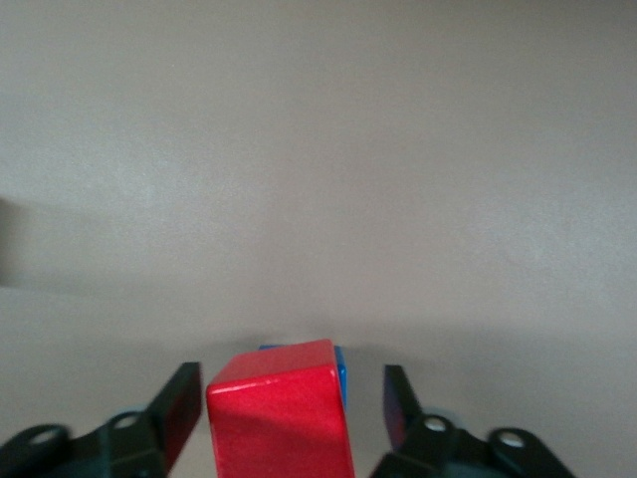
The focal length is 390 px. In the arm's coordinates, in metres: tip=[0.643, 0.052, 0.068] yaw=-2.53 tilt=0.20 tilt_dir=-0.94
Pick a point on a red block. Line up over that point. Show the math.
Red block: at (278, 413)
Where the gripper would land: (295, 380)
Offset right in the image ≈ -0.005 m
Offset up in the image ≈ -0.005 m
Image right, in the arm's axes = (cos(yaw), sin(yaw)) = (cos(-2.53), sin(-2.53)) = (-0.819, -0.574)
Image up, in the arm's axes = (-sin(yaw), cos(yaw)) = (0.574, -0.819)
Move = offset right × image right + offset up × image up = -0.005 × (-0.819, -0.574) + (-0.005) × (0.574, -0.819) = (0.001, 0.007) m
Target = tip + move = (0.643, 0.052) + (0.001, 0.007) = (0.644, 0.059) m
Length of the move = √(0.001² + 0.007²) = 0.007 m
Lined up to begin with (within 0.02 m)? 0.007 < 0.02, so yes
